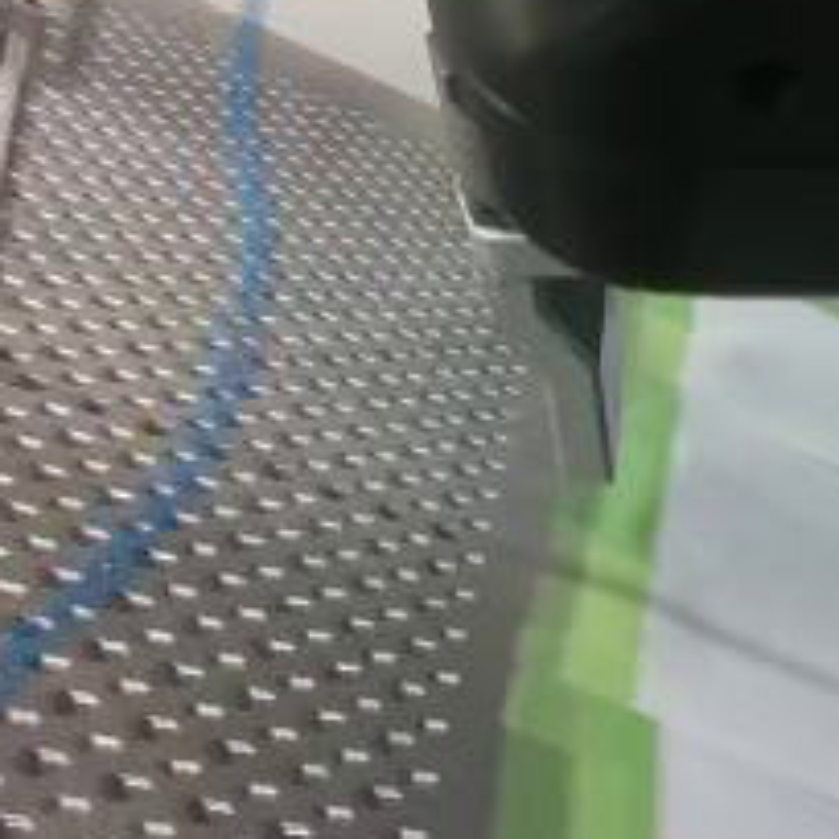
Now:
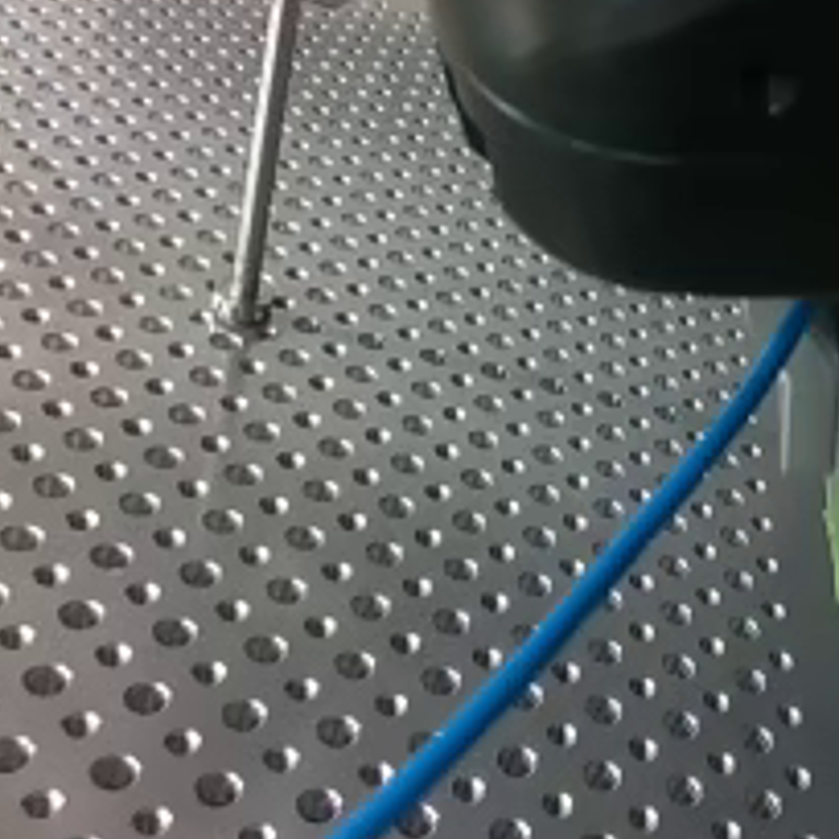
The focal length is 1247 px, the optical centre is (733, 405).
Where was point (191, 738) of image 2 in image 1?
out of view
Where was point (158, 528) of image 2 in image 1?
out of view
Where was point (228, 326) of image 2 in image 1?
out of view
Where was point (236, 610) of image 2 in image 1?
out of view
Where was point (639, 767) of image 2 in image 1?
out of view
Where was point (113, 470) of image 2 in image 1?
out of view
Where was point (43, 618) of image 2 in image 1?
out of view
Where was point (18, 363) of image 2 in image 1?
out of view
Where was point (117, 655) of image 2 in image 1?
out of view
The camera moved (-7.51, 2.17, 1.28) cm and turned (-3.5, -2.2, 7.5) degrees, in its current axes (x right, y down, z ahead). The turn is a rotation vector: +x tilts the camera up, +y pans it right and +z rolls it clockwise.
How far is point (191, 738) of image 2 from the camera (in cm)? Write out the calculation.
Match in image 1: out of view, so can't triangulate
Depth by eye ≈ 26.5 cm
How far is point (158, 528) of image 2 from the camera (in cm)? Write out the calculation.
Match in image 1: out of view, so can't triangulate
Depth by eye ≈ 30.9 cm
